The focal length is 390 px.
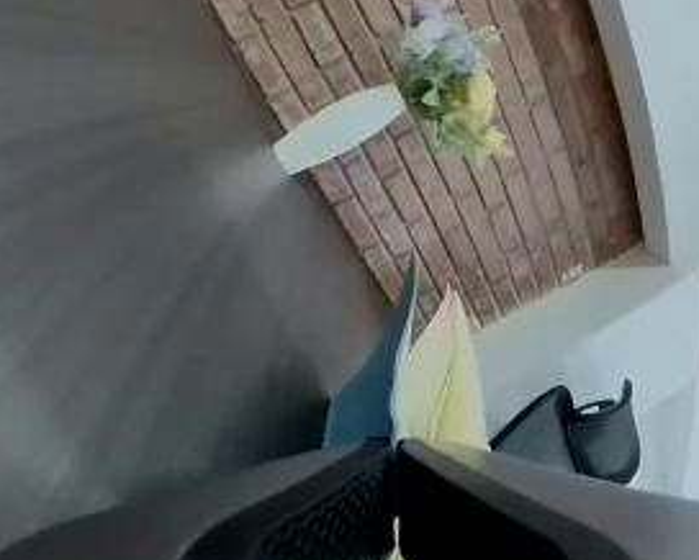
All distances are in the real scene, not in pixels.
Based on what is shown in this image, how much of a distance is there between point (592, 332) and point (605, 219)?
29.4cm

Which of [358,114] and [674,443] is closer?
[358,114]

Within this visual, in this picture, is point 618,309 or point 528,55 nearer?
point 528,55

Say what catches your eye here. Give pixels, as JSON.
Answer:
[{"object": "notebook", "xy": [445, 368]}]

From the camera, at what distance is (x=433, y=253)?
2.807 ft

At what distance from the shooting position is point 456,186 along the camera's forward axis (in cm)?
78.6

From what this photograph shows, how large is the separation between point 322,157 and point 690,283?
888 millimetres

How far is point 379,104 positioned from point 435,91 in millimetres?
86

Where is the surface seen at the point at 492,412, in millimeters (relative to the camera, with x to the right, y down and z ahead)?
(325, 311, 842)

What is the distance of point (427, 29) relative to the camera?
18.43 inches

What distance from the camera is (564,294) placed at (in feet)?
3.027

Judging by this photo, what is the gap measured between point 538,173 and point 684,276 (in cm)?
46.3

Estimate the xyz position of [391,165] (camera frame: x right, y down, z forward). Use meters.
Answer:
(0.083, -0.231, 0.757)

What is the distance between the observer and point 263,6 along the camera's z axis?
0.599 m

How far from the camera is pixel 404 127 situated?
2.369 feet

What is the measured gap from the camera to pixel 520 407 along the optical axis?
846mm

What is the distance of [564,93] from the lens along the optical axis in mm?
699

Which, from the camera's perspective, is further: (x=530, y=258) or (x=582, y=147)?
(x=530, y=258)
